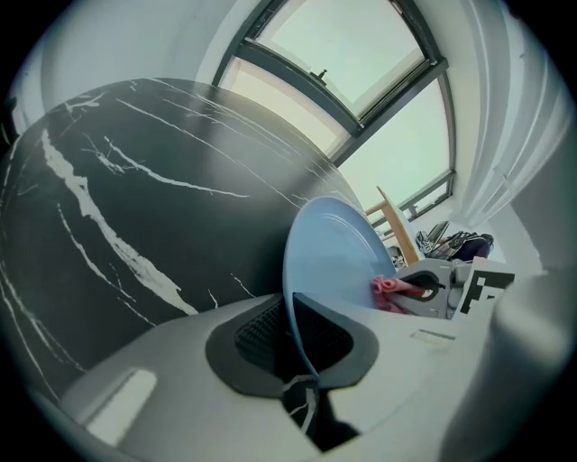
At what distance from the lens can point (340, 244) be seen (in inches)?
7.48

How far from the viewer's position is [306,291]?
129 millimetres

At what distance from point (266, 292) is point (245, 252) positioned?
39 millimetres

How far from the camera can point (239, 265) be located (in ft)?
0.350

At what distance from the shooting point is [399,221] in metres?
0.739

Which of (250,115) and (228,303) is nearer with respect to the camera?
(228,303)

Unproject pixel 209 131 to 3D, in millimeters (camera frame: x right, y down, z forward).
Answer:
(-119, -148, 166)

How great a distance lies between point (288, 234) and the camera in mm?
156

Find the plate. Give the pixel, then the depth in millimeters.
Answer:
(334, 253), 175 millimeters

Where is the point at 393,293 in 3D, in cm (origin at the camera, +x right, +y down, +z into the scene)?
(16.8, 10.4, 17.1)

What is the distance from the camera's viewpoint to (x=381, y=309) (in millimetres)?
171

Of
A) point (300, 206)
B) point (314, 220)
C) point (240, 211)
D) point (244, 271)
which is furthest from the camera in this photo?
point (300, 206)

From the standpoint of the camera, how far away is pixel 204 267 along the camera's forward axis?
90 mm

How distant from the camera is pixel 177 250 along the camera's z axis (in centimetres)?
8.3

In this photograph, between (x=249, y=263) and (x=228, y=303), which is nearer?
(x=228, y=303)

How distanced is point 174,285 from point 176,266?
13mm

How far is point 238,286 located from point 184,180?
0.111 meters

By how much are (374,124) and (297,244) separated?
1035 mm

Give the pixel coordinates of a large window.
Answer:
(379, 63)
